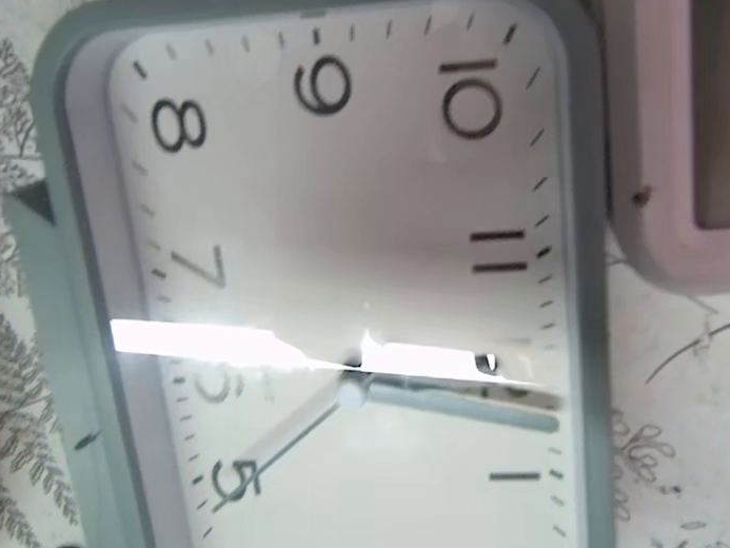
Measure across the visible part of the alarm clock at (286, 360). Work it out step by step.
Physical size ≈ 10.6 cm
Endpoints: (47, 367), (604, 352)
Apparent size = √((604 - 47)² + (367 - 352)²) = 557 px
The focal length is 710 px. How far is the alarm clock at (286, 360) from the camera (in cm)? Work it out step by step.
Depth = focal length · physical size / apparent size = 710 · 10.6 / 557 = 13.5 cm
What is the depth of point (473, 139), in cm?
12.9
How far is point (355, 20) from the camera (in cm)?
12.4
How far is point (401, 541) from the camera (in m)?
0.151
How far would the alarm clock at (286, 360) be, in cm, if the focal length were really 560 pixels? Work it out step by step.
Depth = focal length · physical size / apparent size = 560 · 10.6 / 557 = 10.7 cm
